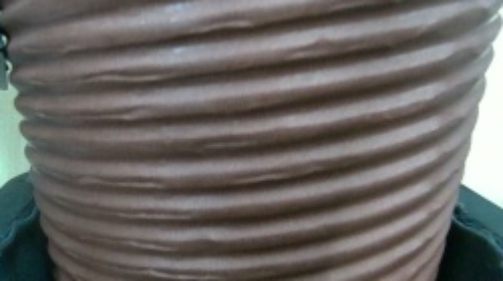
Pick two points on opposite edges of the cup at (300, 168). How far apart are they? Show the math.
Actual size ≈ 6.0 cm
Endpoints: (33, 168), (461, 168)
Apparent size = 461 - 33 = 428 px
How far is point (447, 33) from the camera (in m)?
0.050
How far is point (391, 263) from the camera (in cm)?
5.8
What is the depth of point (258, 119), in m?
0.048
